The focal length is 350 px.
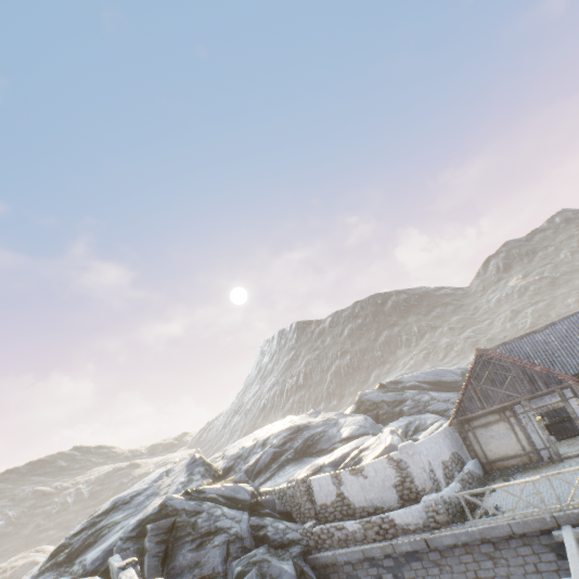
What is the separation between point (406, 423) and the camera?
29.5 meters

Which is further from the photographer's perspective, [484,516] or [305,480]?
[305,480]

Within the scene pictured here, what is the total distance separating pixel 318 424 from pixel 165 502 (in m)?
17.0

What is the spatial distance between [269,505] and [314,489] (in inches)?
121

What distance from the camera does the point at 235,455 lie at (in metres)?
29.4

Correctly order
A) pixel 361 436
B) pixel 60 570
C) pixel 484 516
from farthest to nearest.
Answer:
pixel 361 436 → pixel 60 570 → pixel 484 516

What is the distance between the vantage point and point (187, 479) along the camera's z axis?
880 inches

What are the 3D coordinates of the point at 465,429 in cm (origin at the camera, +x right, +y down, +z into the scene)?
(939, 764, 1808)

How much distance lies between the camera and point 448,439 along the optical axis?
1764 cm

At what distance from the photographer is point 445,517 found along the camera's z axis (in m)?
13.0

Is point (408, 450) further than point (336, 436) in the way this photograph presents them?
No

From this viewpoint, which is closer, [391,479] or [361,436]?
[391,479]

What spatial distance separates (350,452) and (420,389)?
54.2 ft

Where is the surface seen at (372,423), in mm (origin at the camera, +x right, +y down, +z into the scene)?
(7542, 12448, 30831)

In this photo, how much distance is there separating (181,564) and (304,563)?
18.6 feet

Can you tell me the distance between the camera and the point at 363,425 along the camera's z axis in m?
29.3

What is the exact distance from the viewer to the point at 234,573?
46.7 ft

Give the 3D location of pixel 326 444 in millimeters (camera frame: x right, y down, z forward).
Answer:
(3107, 13083, 28034)

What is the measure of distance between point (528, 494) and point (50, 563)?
27713mm

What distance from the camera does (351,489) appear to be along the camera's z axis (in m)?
16.2

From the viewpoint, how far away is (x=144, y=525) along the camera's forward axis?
17.1m

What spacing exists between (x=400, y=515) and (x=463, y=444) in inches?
265

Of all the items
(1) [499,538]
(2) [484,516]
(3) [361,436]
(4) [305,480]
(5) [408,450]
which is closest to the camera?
(1) [499,538]
